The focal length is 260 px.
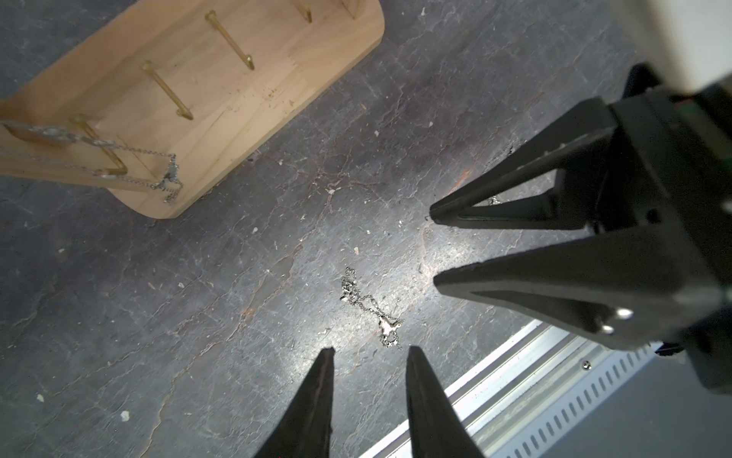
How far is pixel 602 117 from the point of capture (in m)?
0.100

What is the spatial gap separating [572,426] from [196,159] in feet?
1.464

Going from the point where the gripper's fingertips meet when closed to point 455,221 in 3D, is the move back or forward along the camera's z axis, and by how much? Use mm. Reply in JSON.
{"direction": "forward", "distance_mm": 41}

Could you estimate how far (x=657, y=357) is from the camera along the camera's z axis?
29.9 centimetres

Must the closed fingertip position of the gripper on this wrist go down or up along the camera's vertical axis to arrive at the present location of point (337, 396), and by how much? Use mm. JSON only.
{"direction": "down", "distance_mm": 99}

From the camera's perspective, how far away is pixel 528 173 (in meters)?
0.114

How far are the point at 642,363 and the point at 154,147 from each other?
52.8 centimetres

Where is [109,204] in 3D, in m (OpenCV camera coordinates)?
(-0.200, -0.013, 0.197)

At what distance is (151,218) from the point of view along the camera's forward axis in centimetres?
20.2

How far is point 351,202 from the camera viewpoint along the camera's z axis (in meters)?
0.230

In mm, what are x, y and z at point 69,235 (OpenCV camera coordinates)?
(-227, 10, 193)

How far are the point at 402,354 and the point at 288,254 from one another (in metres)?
0.139

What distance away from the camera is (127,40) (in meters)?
0.117

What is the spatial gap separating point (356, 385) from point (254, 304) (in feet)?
0.381

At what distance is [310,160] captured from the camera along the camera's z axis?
0.222m

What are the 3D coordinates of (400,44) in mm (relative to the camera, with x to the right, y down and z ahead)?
(29, -151, 233)

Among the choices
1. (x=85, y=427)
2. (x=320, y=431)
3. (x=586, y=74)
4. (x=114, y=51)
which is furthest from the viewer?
(x=586, y=74)

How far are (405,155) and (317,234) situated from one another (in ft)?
0.344

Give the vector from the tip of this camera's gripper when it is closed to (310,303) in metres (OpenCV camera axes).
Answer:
(-0.052, 0.017, 0.132)

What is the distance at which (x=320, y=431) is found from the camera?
0.076 meters

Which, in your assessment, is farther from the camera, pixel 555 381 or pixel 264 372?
pixel 555 381

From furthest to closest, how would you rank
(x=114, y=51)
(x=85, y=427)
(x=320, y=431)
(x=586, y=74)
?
1. (x=586, y=74)
2. (x=85, y=427)
3. (x=114, y=51)
4. (x=320, y=431)

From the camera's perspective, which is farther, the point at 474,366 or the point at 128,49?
the point at 474,366

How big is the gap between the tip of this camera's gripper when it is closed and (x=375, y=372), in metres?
0.166

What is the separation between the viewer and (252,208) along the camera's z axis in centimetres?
21.6

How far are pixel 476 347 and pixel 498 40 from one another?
0.931 feet

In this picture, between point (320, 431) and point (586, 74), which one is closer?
point (320, 431)
